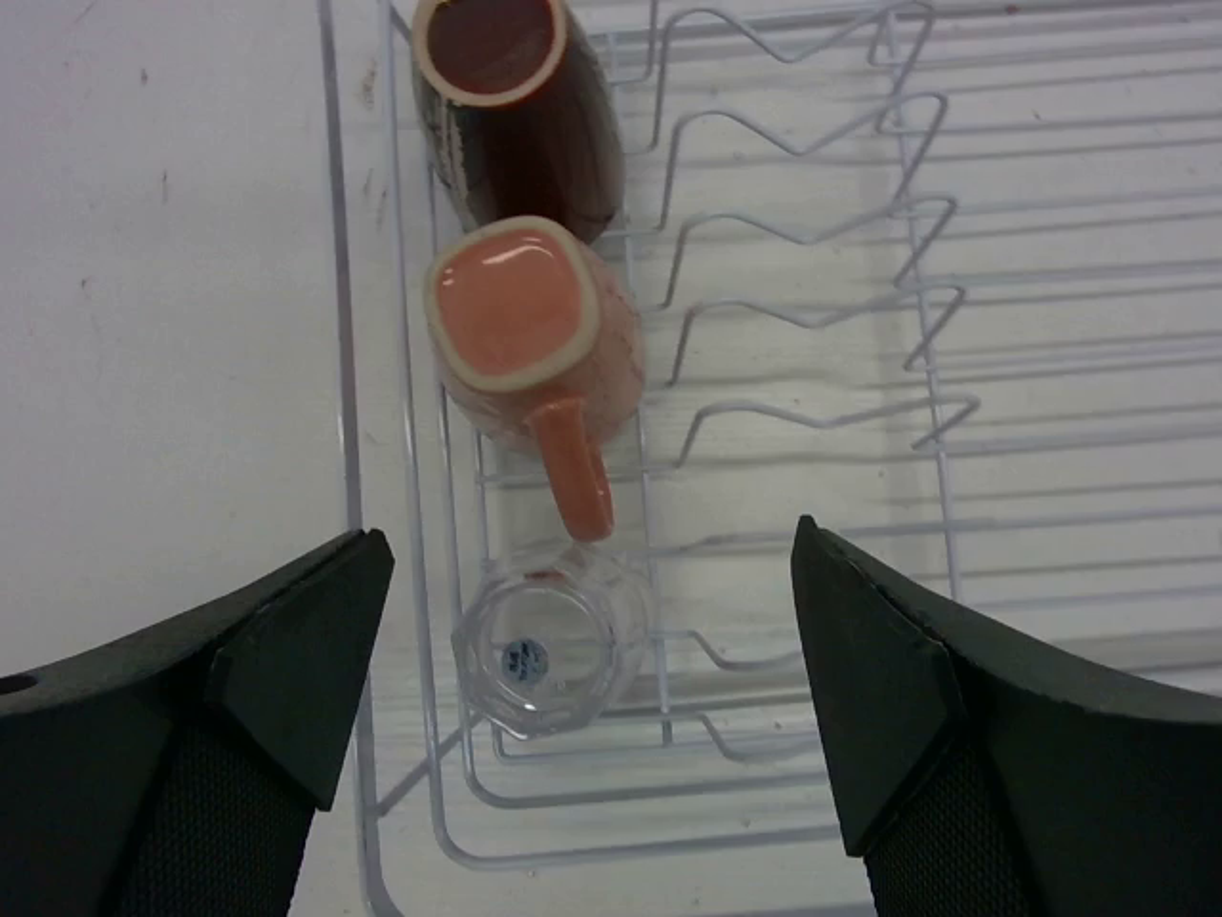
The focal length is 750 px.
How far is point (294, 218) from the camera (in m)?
0.305
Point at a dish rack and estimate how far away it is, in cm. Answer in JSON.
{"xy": [913, 253], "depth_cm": 30.2}
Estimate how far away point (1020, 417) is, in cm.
29.7
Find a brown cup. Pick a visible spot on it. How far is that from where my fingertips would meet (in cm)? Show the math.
Where the fingertips would meet: pixel (581, 587), depth ~ 14.8 cm
Brown cup: pixel (510, 90), depth ~ 19.3 cm
Ahead = object depth - fingertip depth = 19.3 - 14.8 = 4.5 cm
Right of the fingertips ~ -2.1 cm
Down from the fingertips ~ -12.2 cm
Total distance = sqrt(ahead**2 + right**2 + down**2) = sqrt(4.5**2 + (-2.1)**2 + (-12.2)**2) = 13.2 cm
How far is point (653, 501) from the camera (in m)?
0.297
